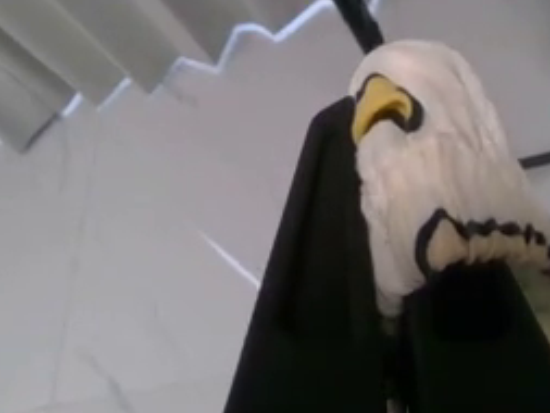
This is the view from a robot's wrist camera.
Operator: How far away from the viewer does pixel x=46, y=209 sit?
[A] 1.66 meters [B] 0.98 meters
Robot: [A]
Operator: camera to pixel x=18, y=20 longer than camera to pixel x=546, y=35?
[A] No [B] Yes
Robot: [B]
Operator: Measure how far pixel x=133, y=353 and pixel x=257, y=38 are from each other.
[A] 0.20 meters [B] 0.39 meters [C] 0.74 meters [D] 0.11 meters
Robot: [C]
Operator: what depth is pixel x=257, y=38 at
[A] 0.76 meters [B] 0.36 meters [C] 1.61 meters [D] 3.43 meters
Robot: [C]
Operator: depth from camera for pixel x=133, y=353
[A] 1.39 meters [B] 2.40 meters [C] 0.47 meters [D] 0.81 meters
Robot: [A]
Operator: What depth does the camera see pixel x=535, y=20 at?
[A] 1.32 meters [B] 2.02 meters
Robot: [A]
